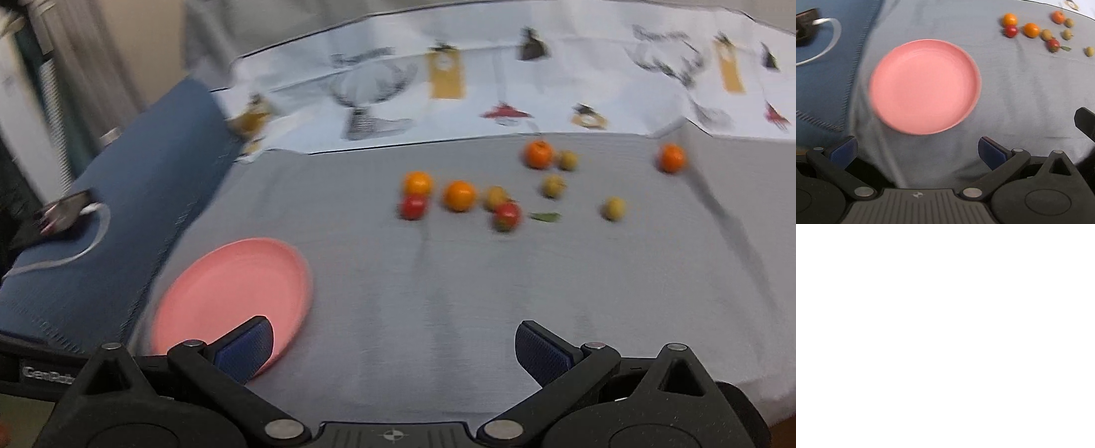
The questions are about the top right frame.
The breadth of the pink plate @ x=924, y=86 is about 20.4 centimetres.
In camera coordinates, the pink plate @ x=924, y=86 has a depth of 35.0 centimetres.
